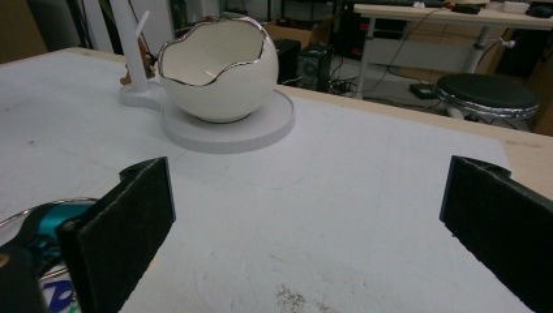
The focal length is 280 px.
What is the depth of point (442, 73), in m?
2.045
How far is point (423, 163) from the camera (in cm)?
29.8
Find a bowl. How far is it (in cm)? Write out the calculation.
Location: (208, 89)
Edges: (171, 99), (272, 41)
Size in the image = √((272 − 171)² + (99 − 41)²) = 116 px
Physical size ≈ 12.4 cm
Distance from the camera = focal length × physical size / size in the image = 280 × 12.4 / 116 = 29.9 cm
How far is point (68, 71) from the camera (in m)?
0.500
